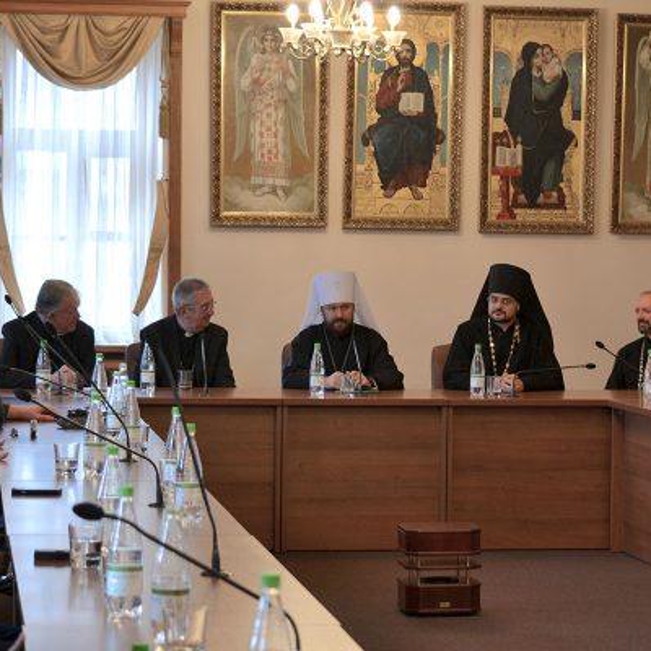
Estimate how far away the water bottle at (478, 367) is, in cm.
846.1
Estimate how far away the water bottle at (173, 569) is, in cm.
295.5
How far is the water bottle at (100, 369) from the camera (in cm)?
830.1
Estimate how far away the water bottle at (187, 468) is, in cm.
453.1
